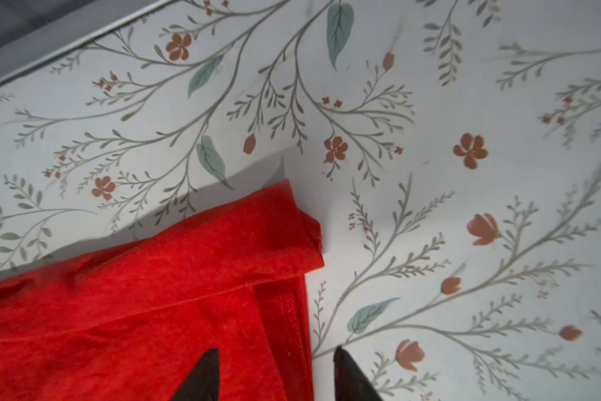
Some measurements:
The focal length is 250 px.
How far do the fingertips need to slide left or right to match up with the red cloth near [66, 350]? Measure in centimetres. Round it. Count right as positive.
-13
Estimate how much forward motion is left before the fingertips draw level with the red cloth near [66, 350]. Measure in centimetres. Round it.
5
